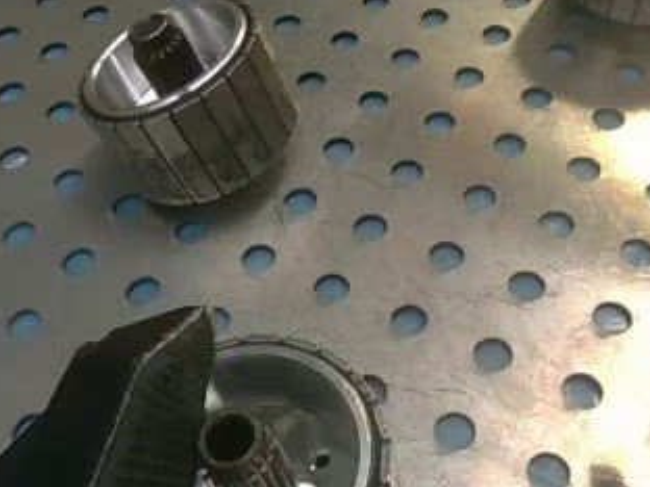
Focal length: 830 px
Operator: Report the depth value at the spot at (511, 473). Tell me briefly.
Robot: Roughly 121 millimeters.
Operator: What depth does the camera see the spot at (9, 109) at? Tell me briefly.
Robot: That's 184 millimeters.
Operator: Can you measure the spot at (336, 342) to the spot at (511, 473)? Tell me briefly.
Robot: Estimated: 36 millimeters.
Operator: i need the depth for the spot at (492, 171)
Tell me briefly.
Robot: Close to 160 millimeters.
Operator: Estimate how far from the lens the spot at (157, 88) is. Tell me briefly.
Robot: I'd estimate 150 millimeters.
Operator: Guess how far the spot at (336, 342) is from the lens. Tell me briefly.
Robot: Somewhere near 137 millimeters.
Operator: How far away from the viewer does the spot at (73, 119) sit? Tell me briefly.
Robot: Approximately 180 millimeters.
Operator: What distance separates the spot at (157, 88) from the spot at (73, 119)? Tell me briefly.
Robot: Around 38 millimeters, point to point.
